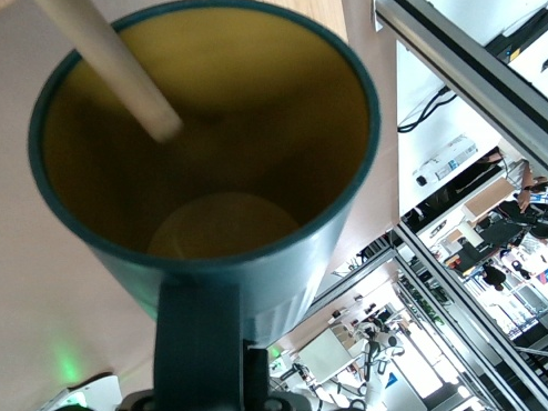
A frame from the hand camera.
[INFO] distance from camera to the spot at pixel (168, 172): 15 cm.
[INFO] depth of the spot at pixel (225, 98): 13 cm.
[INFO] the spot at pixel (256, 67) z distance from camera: 12 cm.
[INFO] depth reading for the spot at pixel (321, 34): 11 cm.
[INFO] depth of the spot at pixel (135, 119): 12 cm.
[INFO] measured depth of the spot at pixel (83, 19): 9 cm.
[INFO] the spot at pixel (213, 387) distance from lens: 8 cm.
